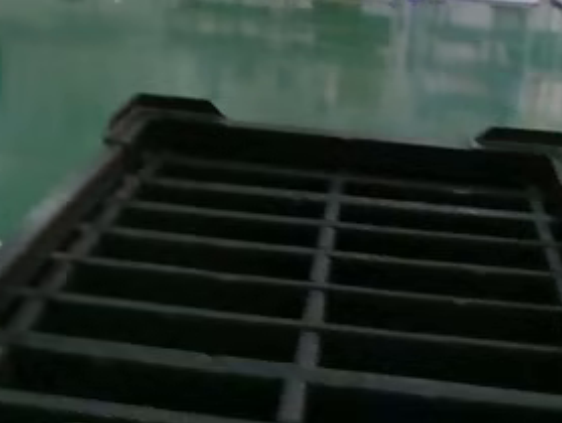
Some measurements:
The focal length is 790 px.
* **the surface at (438, 291) distance from viewpoint:** 47.7 centimetres
* **3D distance between the surface at (438, 291) and the surface at (250, 405):** 15.0 centimetres
* **true distance the surface at (246, 182) to the surface at (99, 357):** 23.4 centimetres
* **depth reading for the surface at (188, 51):** 435.8 centimetres
* **estimated depth of the surface at (246, 182):** 59.1 centimetres
